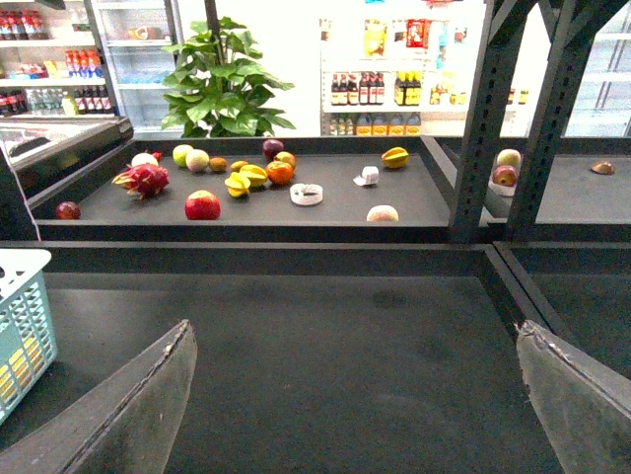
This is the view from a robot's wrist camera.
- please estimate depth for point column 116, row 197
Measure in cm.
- 126.9 cm
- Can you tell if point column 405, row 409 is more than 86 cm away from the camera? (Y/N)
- N
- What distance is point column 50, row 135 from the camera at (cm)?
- 137.7 cm
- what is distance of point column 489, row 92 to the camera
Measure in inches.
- 26.7 in
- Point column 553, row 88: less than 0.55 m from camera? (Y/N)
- N
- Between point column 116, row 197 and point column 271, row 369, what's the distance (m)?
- 0.923 m
